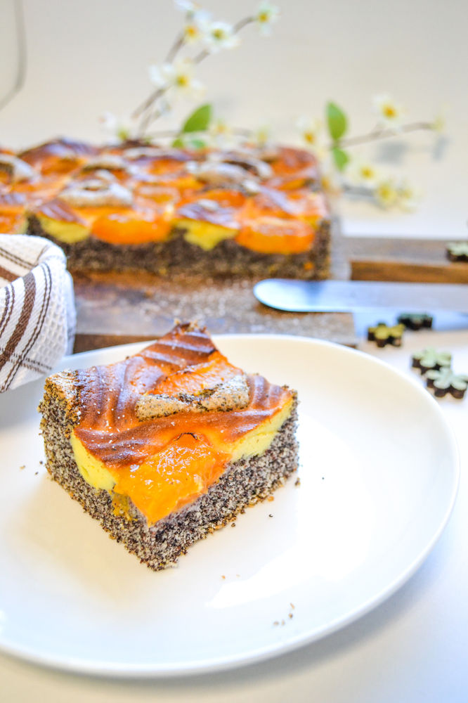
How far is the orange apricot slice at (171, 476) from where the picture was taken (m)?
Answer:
0.399 m.
